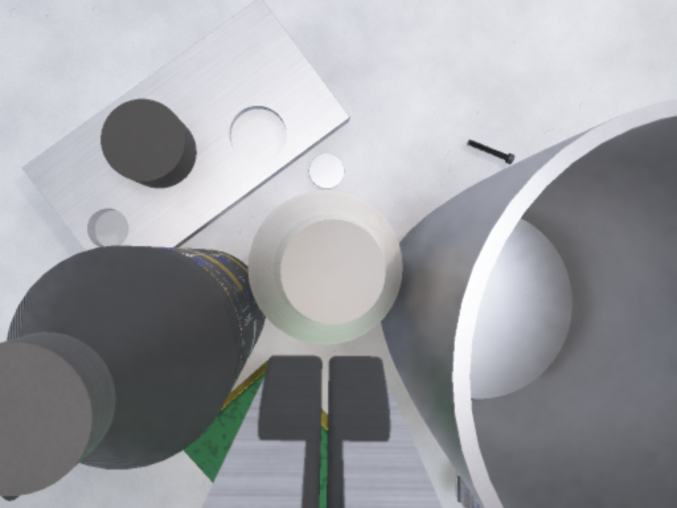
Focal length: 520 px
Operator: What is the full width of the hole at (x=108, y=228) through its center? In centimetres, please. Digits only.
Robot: 2.2
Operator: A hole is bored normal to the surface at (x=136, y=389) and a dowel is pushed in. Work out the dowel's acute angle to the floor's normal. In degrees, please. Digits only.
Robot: 61
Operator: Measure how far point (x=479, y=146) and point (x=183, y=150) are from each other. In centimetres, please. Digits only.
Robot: 16.8
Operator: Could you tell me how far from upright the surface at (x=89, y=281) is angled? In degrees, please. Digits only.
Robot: 29
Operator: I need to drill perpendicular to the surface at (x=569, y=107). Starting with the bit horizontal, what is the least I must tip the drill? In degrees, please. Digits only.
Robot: 90
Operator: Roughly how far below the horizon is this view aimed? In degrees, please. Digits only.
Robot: 86
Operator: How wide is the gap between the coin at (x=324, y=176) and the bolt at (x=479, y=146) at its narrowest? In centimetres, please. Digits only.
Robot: 7.4
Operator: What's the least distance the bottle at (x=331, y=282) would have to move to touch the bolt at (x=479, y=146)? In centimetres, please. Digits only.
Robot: 8.3
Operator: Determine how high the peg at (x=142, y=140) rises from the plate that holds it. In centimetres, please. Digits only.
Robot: 2.9
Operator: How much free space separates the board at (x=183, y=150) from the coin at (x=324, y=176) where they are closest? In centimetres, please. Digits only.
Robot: 0.5
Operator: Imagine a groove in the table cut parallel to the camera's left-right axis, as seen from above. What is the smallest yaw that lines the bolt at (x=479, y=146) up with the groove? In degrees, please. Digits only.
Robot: 21
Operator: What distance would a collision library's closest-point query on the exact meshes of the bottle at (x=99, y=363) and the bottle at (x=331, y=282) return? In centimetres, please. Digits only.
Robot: 0.6
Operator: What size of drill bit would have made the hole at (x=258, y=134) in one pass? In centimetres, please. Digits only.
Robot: 3.2
